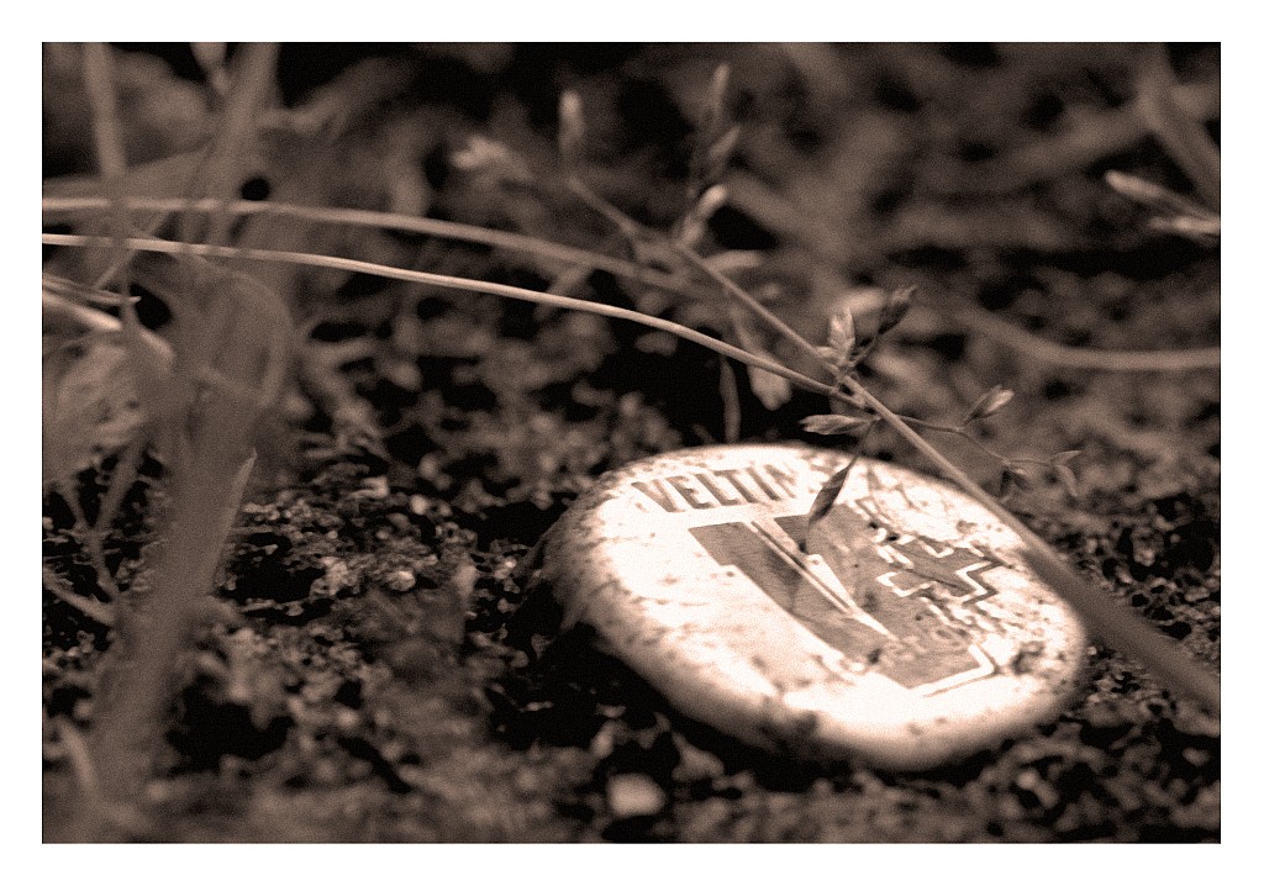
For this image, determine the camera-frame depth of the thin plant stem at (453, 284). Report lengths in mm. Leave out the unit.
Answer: 110
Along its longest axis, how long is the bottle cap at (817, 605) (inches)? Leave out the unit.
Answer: 1.2
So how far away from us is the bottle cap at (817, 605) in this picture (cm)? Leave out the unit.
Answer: 10.9
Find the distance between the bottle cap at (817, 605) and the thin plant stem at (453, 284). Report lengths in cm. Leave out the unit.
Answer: 2.8
